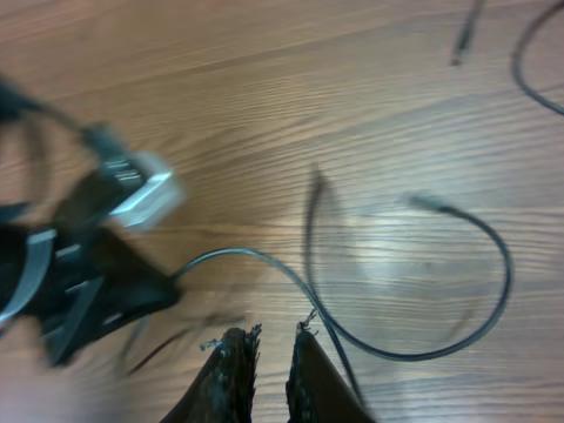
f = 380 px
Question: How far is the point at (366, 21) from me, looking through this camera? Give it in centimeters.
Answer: Roughly 44.4 centimeters.

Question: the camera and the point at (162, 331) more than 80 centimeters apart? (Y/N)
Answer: N.

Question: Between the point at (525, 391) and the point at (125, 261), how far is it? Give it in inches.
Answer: Roughly 14.7 inches.

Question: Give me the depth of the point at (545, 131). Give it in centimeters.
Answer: Roughly 37.6 centimeters.

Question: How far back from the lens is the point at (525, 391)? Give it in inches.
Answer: Roughly 14.1 inches.

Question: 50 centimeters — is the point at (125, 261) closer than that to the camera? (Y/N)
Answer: Y.

